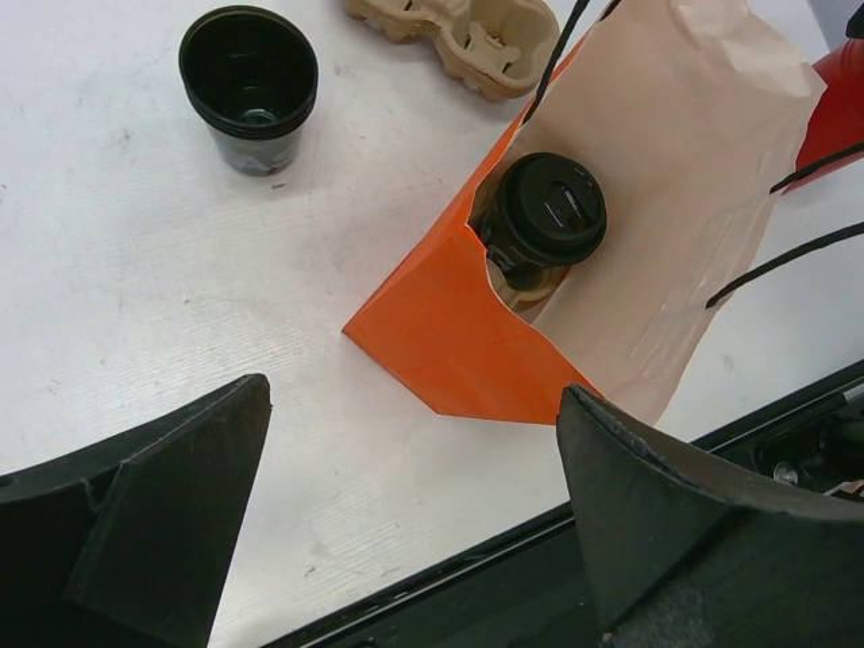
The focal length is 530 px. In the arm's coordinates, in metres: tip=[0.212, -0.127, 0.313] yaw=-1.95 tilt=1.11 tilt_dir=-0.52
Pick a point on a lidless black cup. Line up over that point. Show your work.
Lidless black cup: at (247, 64)
Going straight down, the gripper lands at: (327, 421)
Gap right in the image ≈ -0.080 m
Gap up in the image ≈ 0.261 m
Image right, in the arm's axes = (cos(yaw), sin(yaw)) = (cos(-1.95), sin(-1.95)) = (-0.370, -0.929)
Image up, in the arm's axes = (-sin(yaw), cos(yaw)) = (0.929, -0.370)
Move = gap right · image right + gap up · image up = -0.080 · (-0.370, -0.929) + 0.261 · (0.929, -0.370) = (0.272, -0.022) m
Target = tip + move = (0.212, -0.127) + (0.272, -0.022) = (0.484, -0.149) m
Distance to move = √(0.272² + (-0.022)²) = 0.273 m
Already lined up (within 0.02 m)? 0.273 ≥ 0.02, so no
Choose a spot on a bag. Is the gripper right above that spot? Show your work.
Bag: at (682, 100)
Going straight down, the gripper lands at: (327, 421)
Gap right in the image ≈ 0.183 m
Gap up in the image ≈ 0.187 m
Image right, in the arm's axes = (cos(yaw), sin(yaw)) = (cos(-1.95), sin(-1.95)) = (-0.370, -0.929)
Image up, in the arm's axes = (-sin(yaw), cos(yaw)) = (0.929, -0.370)
Move = gap right · image right + gap up · image up = 0.183 · (-0.370, -0.929) + 0.187 · (0.929, -0.370) = (0.106, -0.239) m
Target = tip + move = (0.212, -0.127) + (0.106, -0.239) = (0.318, -0.366) m
Distance to move = √(0.106² + (-0.239)²) = 0.261 m
Lined up (within 0.02 m)? 0.261 ≥ 0.02, so no
